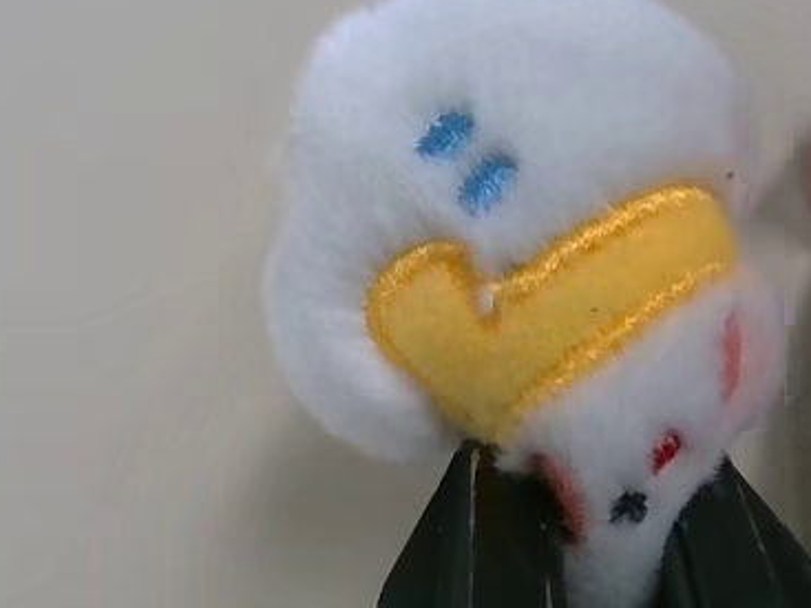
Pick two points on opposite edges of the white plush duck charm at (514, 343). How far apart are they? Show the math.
Actual size ≈ 5.1 cm
Opposite edges: (272, 334), (782, 353)
Size in pixels = √((782 − 272)² + (353 − 334)²) = 510 px
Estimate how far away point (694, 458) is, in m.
0.074
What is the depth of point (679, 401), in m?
0.074
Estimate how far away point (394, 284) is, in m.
0.080
